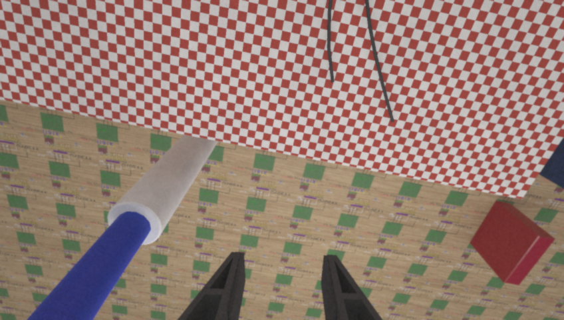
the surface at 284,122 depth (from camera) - 16 inches.
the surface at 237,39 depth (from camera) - 14 inches.
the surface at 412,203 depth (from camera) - 60 inches.
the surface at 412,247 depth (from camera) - 65 inches.
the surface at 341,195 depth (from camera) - 60 inches.
